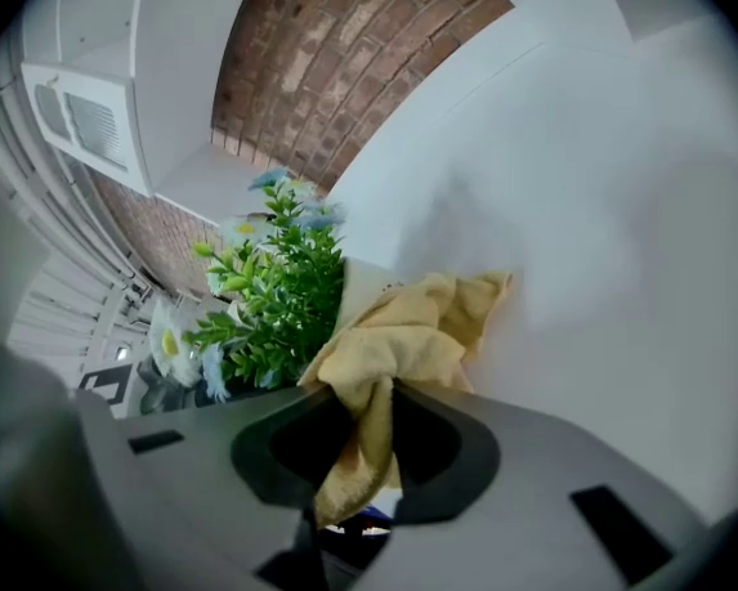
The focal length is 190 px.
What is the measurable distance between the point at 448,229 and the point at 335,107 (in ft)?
1.560

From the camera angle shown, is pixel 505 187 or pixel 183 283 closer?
pixel 505 187

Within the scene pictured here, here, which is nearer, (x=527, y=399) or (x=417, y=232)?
(x=527, y=399)

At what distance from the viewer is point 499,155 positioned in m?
0.167

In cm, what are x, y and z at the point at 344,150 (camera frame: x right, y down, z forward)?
(-7.1, -42.5, 48.1)

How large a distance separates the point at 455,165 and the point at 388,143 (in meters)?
0.249

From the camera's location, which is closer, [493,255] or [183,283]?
[493,255]

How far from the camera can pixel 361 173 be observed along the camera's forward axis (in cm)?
47.0

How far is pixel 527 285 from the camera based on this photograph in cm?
11.8

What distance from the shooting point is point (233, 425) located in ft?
0.158

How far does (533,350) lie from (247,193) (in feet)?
2.122

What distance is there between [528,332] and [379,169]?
47.8cm

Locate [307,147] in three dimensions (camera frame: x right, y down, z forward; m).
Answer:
(-0.186, -0.446, 0.481)

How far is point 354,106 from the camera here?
0.365m

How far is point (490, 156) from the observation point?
0.585ft

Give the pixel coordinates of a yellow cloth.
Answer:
[410,330]

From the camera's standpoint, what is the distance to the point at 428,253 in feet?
0.713

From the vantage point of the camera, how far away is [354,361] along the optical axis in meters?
0.097
